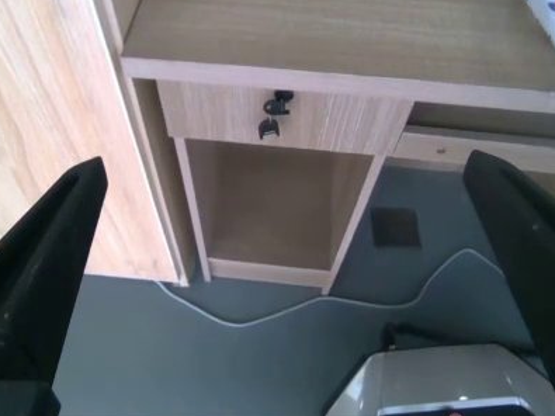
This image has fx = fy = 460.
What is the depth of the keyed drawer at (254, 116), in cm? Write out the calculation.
Actual span ≈ 28.1 cm
Edge pixels: (164, 110), (398, 127)
Span in pixels = √((398 - 164)² + (127 - 110)²) = 235 px
Depth = focal length × actual span / span in pixels = 460 × 28.1 / 235 = 55.0 cm
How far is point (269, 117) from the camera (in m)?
0.532
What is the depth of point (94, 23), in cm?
45.1
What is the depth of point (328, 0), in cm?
53.4
